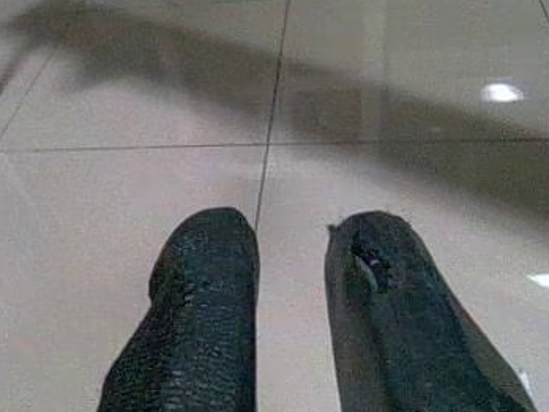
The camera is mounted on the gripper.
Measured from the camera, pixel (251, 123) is 1.134 meters away.
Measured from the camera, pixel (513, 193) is 0.983 meters away.
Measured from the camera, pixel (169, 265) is 0.074 meters away.
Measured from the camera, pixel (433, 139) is 1.074 meters away.
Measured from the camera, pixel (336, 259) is 0.091 meters away.
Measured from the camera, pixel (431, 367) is 0.064 meters away.
